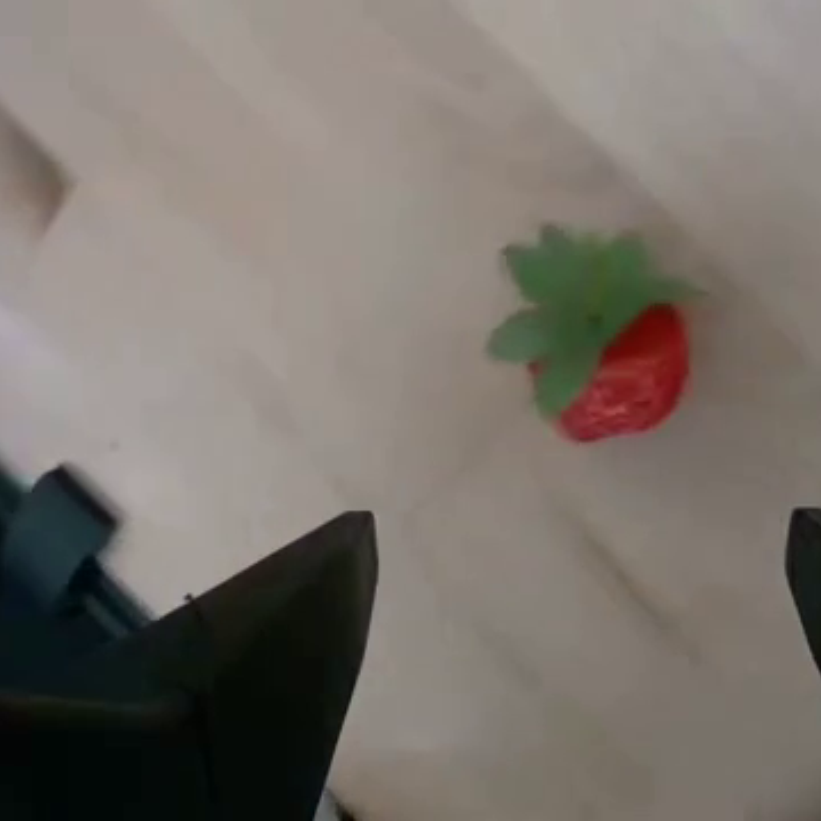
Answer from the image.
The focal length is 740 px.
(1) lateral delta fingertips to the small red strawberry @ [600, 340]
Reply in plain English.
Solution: Just about 5 mm to the right.
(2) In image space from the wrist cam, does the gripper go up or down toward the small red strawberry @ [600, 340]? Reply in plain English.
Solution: Should be up.
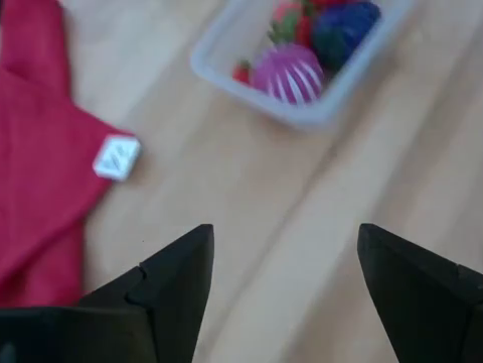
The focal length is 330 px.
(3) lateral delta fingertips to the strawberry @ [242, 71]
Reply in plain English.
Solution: Just about 25 mm to the left.
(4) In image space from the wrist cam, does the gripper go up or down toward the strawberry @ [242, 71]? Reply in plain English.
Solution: Should be up.
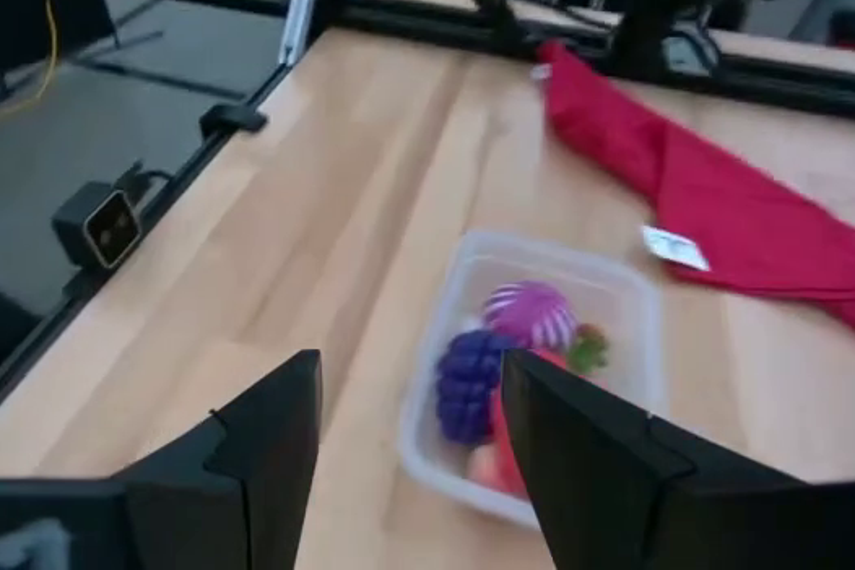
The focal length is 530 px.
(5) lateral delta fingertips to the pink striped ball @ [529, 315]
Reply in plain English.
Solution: Just about 89 mm to the right.
